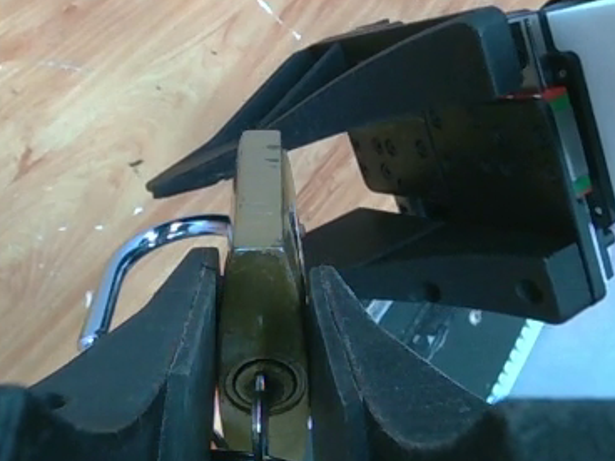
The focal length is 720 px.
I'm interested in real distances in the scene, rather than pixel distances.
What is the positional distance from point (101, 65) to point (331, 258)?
27.9 centimetres

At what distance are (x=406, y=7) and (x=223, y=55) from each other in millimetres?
183

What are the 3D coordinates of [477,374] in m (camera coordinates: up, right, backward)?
(-0.099, 0.116, -0.513)

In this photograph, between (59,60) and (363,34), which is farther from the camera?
(59,60)

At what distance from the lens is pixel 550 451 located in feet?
0.12

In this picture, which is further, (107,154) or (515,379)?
(515,379)

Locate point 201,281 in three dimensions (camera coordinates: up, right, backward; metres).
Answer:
(-0.009, -0.018, -0.124)

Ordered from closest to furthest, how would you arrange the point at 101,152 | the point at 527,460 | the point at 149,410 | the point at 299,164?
the point at 527,460
the point at 149,410
the point at 101,152
the point at 299,164

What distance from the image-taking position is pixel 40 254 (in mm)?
401

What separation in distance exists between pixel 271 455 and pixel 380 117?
4.03 inches

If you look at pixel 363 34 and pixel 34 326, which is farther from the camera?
pixel 34 326

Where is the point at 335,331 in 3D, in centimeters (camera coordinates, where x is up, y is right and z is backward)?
(-1.4, 0.4, -10.4)

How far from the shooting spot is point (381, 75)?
0.642ft

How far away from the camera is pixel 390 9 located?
58.1 cm

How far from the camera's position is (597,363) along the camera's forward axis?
0.58m

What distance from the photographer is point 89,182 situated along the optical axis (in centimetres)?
42.5

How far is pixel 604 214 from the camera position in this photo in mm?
193

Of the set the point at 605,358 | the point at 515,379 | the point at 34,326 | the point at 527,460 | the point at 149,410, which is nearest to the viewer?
the point at 527,460

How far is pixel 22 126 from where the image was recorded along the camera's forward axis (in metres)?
0.41

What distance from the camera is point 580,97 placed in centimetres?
18.1

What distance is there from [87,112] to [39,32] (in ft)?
0.20

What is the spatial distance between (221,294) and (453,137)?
0.12m
